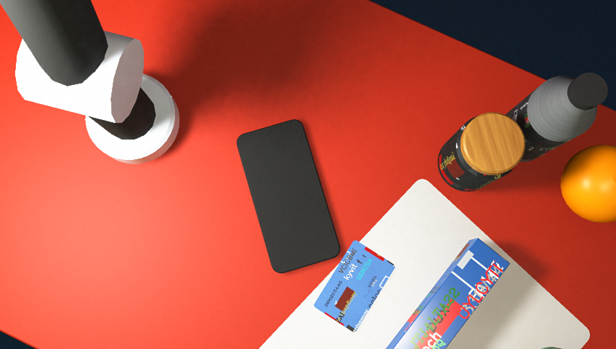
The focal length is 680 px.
How far back from the lens is the jar at (481, 152)?

About 64.3 centimetres.

Let me know the depth of the phone at (288, 196).

About 74.7 centimetres.

The card at (354, 286) closer than 130 centimetres to the lens?

Yes.

Along the viewing direction, how far away is the bottle at (558, 112)?

About 61.5 centimetres.

how far is it the phone at (288, 196) to the bottle at (558, 112)

About 29.3 centimetres.

